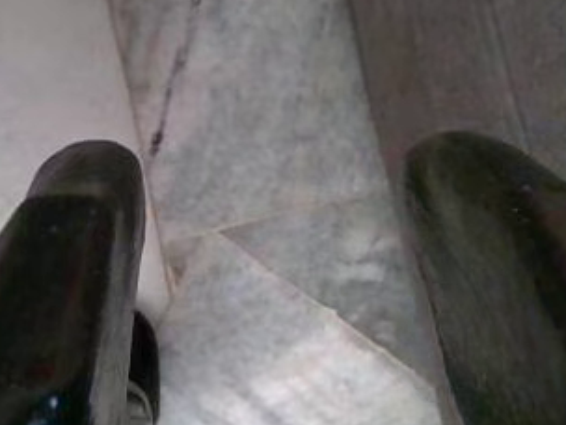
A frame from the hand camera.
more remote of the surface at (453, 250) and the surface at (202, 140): surface at (202, 140)
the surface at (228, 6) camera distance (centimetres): 69.1
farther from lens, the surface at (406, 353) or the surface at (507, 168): surface at (406, 353)
